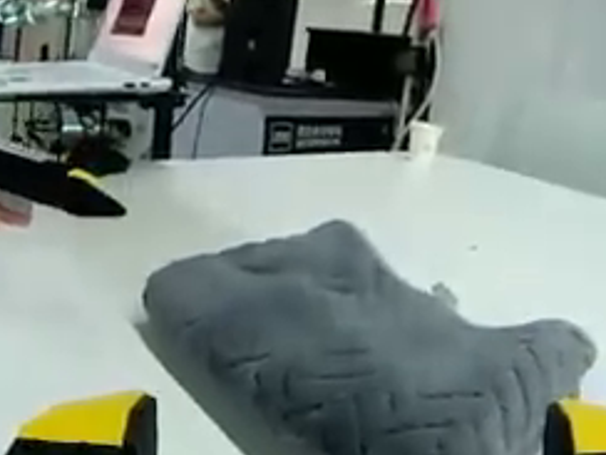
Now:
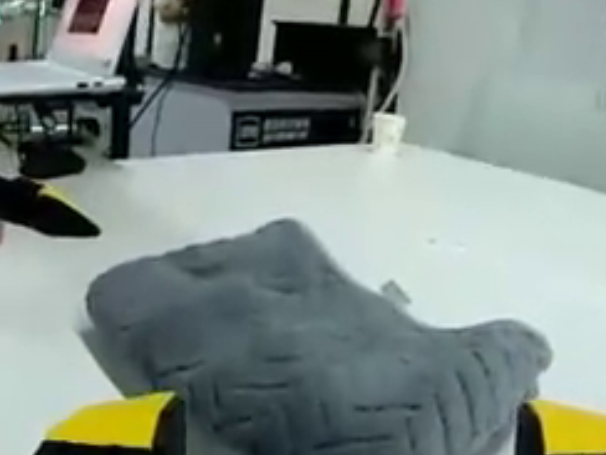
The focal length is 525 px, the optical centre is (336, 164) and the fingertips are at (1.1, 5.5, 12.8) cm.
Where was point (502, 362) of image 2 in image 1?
[553, 358]
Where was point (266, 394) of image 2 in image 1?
[336, 383]
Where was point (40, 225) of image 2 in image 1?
[68, 205]
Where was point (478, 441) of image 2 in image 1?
[530, 432]
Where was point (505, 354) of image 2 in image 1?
[555, 351]
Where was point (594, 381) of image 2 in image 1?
out of view
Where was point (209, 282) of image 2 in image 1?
[267, 279]
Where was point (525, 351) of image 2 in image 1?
[573, 349]
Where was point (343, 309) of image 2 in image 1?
[399, 308]
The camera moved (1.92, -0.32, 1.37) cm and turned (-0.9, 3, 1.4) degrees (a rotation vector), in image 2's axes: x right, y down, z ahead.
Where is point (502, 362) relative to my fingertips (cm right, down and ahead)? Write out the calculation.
In image 1: (553, 358)
Lens distortion: too large to triangulate
Depth by eye ≈ 22.3 cm
Right of the camera ≈ 7.7 cm
Down from the camera ≈ 9.2 cm
From the fingertips = (right, down, depth) − fingertips = (7.7, 9.2, 22.3) − (1.1, 5.5, 12.8) = (6.6, 3.7, 9.5) cm
Would closing now pinch that exact spot? no
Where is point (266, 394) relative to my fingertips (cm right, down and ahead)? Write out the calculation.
In image 1: (336, 383)
Lens distortion: too large to triangulate
Depth by eye ≈ 20.1 cm
Right of the camera ≈ -2.9 cm
Down from the camera ≈ 9.5 cm
From the fingertips = (right, down, depth) − fingertips = (-2.9, 9.5, 20.1) − (1.1, 5.5, 12.8) = (-4.0, 4.0, 7.3) cm
Would closing now pinch that exact spot? no
